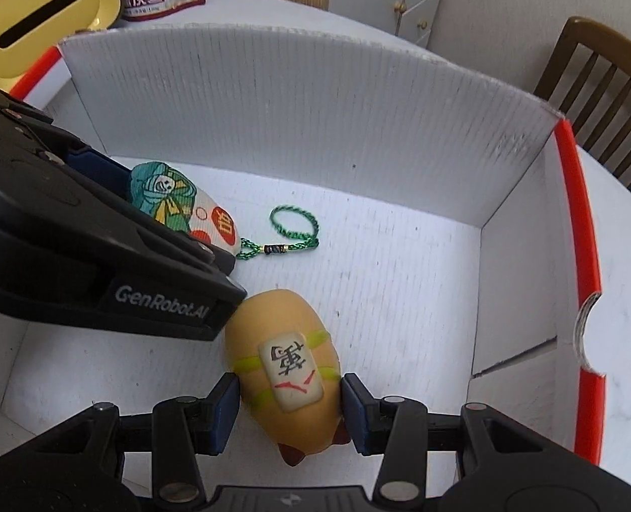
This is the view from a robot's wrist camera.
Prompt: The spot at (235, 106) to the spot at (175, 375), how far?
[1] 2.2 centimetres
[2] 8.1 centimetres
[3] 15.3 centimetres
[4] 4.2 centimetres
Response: [3]

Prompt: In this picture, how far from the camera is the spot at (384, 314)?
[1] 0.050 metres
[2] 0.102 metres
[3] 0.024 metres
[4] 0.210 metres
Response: [4]

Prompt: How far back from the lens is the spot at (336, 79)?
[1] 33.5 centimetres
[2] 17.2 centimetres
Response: [2]

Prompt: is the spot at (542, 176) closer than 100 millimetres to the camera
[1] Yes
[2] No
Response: [2]

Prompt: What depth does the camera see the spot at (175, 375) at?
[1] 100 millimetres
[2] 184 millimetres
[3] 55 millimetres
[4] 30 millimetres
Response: [2]

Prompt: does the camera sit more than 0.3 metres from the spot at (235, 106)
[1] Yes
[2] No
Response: [2]

